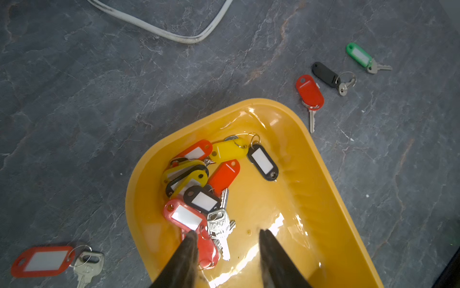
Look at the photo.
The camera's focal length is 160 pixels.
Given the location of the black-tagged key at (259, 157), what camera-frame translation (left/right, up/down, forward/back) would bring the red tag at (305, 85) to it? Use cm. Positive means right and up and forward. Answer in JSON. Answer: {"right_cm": -6.7, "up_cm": -9.0, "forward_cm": -2.2}
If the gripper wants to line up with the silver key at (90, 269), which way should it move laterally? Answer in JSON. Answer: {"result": "left"}
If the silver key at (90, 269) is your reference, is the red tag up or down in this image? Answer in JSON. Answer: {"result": "up"}
